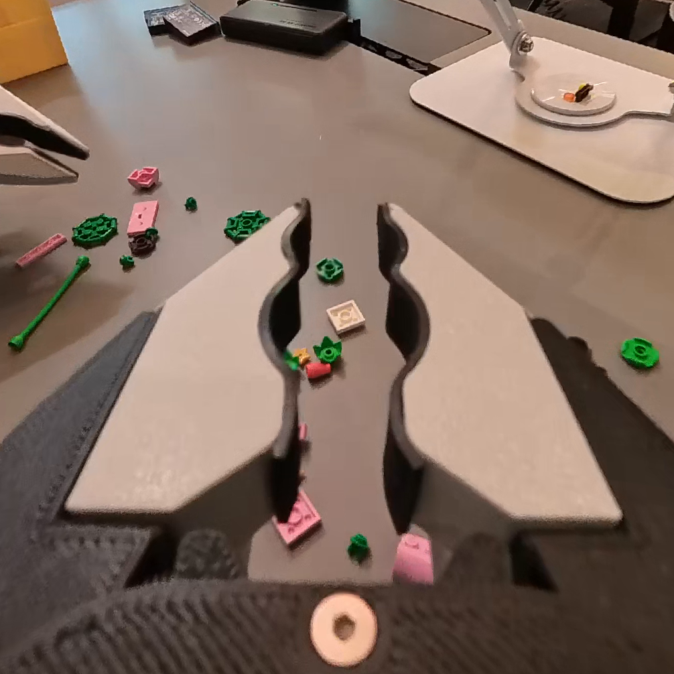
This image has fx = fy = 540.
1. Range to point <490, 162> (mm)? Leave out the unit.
366
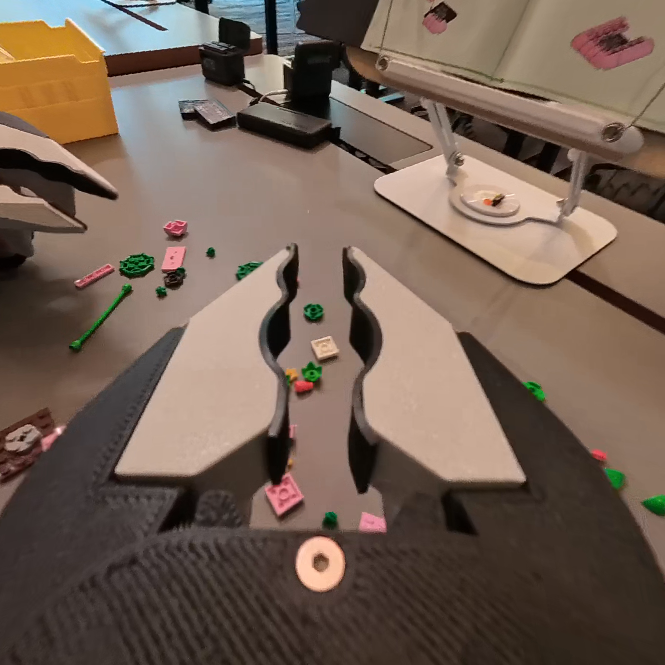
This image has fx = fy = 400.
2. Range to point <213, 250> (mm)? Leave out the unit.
361
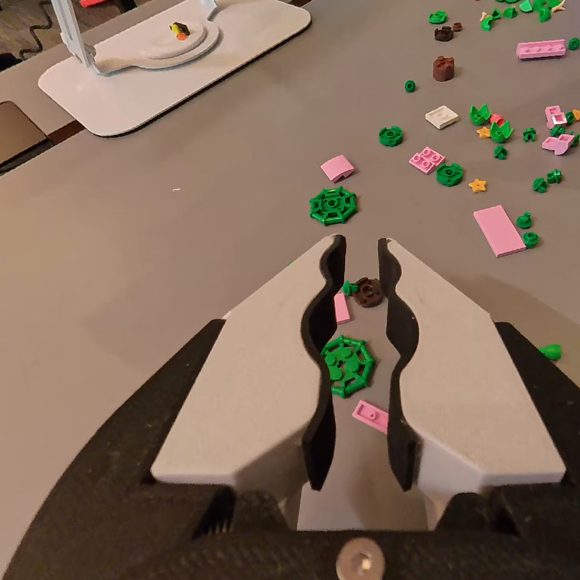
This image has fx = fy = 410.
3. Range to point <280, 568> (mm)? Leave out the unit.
51
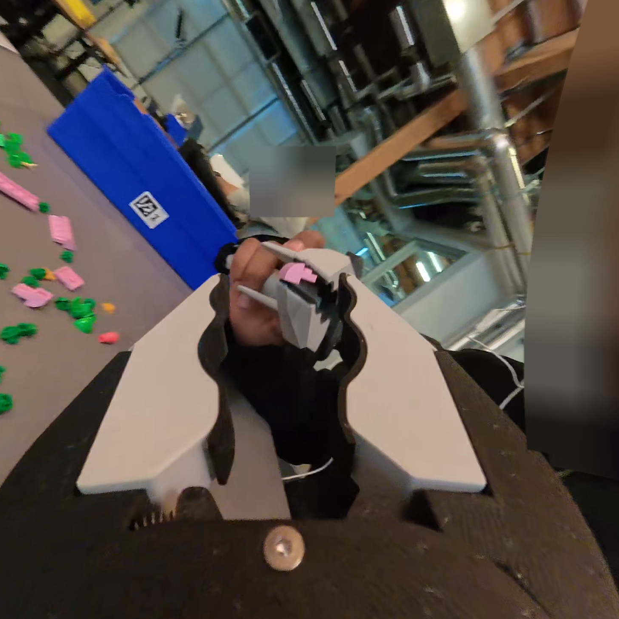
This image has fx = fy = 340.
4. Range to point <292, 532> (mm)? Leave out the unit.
52
